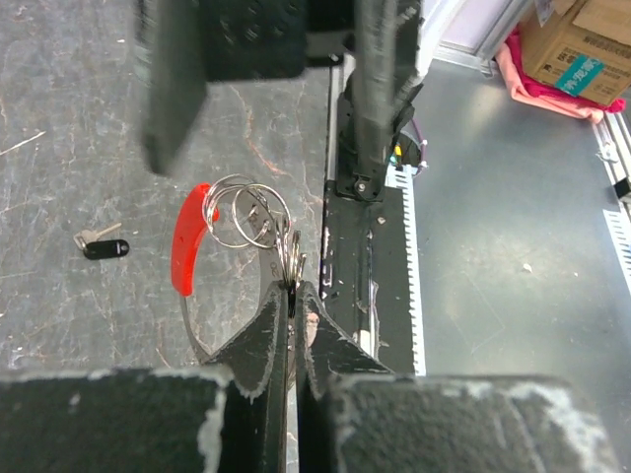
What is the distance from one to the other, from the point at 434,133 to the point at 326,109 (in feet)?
0.590

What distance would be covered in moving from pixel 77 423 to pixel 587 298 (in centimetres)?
70.9

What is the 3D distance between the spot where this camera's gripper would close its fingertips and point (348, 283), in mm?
383

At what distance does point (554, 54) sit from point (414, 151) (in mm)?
306

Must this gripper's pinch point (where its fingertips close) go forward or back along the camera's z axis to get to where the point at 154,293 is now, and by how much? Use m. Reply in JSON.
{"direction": "forward", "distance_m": 0.312}

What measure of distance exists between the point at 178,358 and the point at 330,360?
1.301 ft

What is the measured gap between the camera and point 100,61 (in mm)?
597

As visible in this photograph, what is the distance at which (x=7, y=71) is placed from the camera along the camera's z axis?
549 millimetres

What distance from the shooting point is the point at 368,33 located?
0.103 metres

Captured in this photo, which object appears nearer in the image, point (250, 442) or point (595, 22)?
point (250, 442)

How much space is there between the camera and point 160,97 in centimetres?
10.4

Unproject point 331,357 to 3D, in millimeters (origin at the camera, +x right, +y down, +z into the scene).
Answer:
(3, 23, 83)

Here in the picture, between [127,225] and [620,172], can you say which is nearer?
[127,225]

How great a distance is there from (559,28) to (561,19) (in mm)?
14

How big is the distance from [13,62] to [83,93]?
10.4cm

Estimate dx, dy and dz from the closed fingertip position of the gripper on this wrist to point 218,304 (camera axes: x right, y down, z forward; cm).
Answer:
(-10.1, 5.8, 32.5)

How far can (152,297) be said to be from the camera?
18.04 inches

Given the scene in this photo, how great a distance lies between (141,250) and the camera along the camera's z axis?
47.9cm

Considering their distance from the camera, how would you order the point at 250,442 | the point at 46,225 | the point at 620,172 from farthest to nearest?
the point at 620,172, the point at 46,225, the point at 250,442

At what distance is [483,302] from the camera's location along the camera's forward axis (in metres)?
0.562

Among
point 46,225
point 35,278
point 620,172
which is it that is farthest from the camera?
point 620,172

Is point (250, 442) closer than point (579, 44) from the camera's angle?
Yes

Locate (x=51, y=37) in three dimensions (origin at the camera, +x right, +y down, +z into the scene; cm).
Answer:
(-38.2, -28.7, 59.5)

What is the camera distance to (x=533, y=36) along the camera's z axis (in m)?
0.755

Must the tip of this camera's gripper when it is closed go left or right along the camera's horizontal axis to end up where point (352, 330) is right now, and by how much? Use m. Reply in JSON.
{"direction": "right", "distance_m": 0.051}

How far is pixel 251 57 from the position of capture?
163 millimetres

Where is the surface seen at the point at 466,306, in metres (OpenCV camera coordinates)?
(0.193, 0.090, 0.552)
